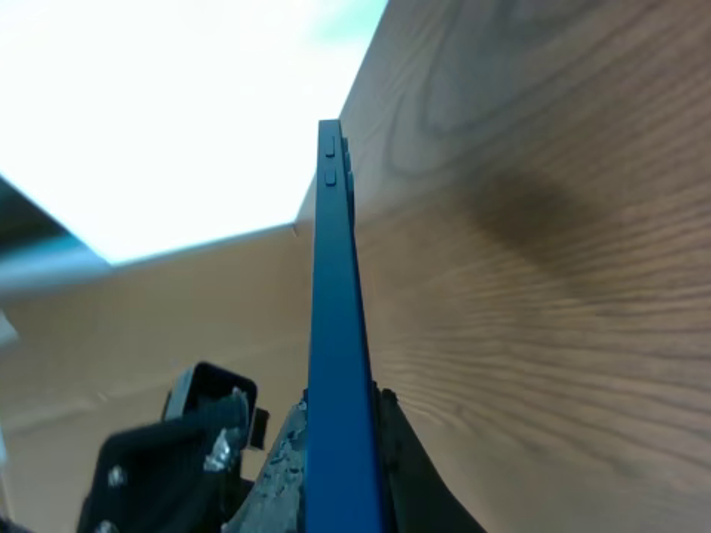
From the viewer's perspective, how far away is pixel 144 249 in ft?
2.81

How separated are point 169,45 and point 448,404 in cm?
38.7

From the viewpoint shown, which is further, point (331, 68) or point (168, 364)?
point (168, 364)

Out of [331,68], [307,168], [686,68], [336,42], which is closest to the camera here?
[686,68]

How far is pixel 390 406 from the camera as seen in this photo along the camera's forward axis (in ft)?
0.30

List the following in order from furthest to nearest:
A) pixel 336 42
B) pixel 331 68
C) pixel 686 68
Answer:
pixel 331 68 → pixel 336 42 → pixel 686 68

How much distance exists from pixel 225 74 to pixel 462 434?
38.0 cm

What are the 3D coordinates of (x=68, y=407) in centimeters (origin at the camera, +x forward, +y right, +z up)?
(79.4, -49.1, -24.2)

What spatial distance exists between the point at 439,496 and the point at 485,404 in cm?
34.9

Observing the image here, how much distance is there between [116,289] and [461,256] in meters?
0.71

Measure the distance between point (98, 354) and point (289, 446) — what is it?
2.883 ft

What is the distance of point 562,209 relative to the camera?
0.844 feet

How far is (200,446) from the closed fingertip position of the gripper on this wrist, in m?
0.09

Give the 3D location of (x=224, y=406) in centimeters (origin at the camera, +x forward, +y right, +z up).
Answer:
(16.4, -4.5, -4.8)

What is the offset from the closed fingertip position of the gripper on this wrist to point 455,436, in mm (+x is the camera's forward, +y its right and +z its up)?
(370, 100, -128)

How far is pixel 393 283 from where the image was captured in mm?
518

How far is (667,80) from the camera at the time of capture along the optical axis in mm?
188

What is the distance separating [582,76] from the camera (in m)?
0.22

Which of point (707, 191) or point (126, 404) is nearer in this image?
point (707, 191)

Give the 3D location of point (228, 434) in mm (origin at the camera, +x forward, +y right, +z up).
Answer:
(155, -42, -55)

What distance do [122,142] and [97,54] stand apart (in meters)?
0.14

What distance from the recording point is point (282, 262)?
3.075 ft

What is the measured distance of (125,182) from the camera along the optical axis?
1.834 feet

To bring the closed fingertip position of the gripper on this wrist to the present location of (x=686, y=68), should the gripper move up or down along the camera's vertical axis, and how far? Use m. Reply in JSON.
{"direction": "up", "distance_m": 0.107}

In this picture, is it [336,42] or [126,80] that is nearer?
[126,80]

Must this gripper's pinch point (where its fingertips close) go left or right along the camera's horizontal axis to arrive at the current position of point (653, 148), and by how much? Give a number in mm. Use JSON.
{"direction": "right", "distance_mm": 126}

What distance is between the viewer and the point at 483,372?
38.0 cm
